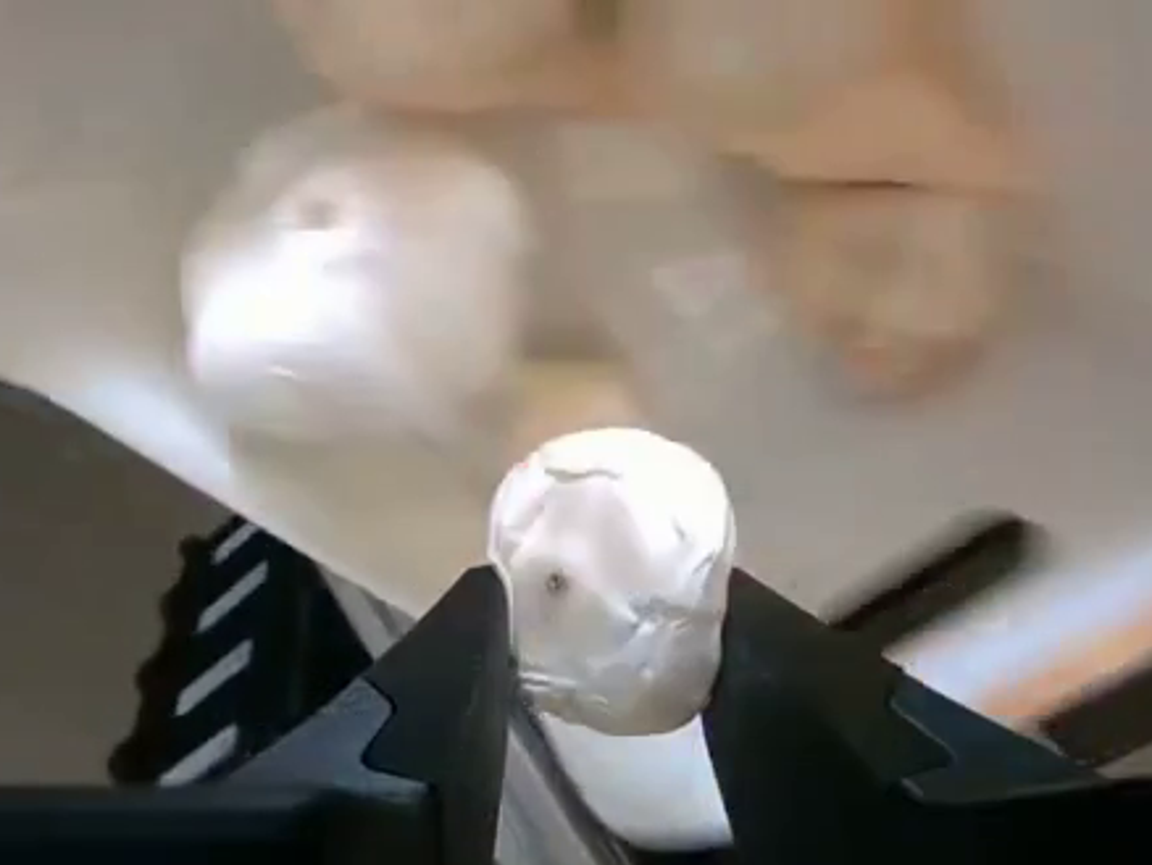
The length of the whitish garlic bulb near (x=611, y=540) is about 4 centimetres.
From the lens, the whitish garlic bulb near (x=611, y=540) is about 10 centimetres away.
